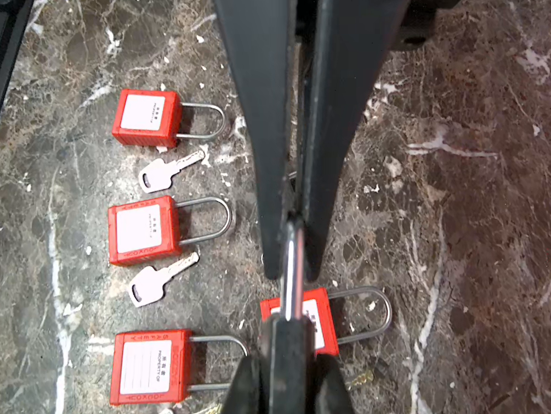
> Is the robot's tool lined up with the padlock shackle at [196, 105], allowing 46 millimetres of error? Write 1 for yes and 0 for no.
0
> How far to the left or right of where the gripper is pointing is the small key at [149, 284]?
93 millimetres left
> From the fingertips, how far forward (along the gripper axis) is the small key at [149, 284]?
141 millimetres
